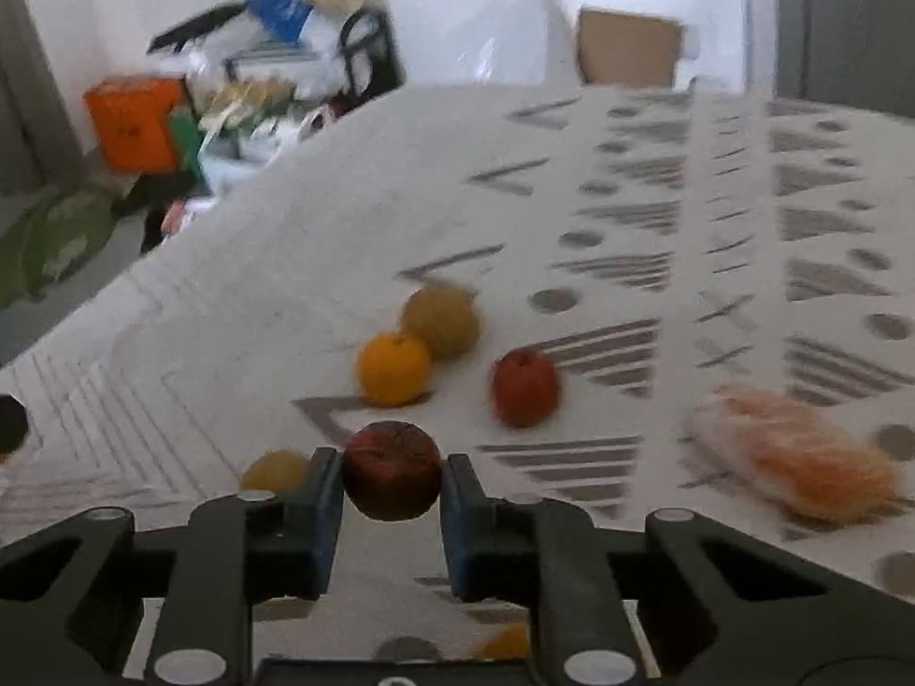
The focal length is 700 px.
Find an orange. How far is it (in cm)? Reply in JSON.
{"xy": [394, 363], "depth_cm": 23.3}
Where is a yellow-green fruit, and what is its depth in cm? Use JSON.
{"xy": [441, 317], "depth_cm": 24.5}
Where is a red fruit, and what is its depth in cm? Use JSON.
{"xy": [524, 380], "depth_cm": 21.6}
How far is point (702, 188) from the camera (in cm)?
31.4
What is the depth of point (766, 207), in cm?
28.8
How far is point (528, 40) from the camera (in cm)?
147.8
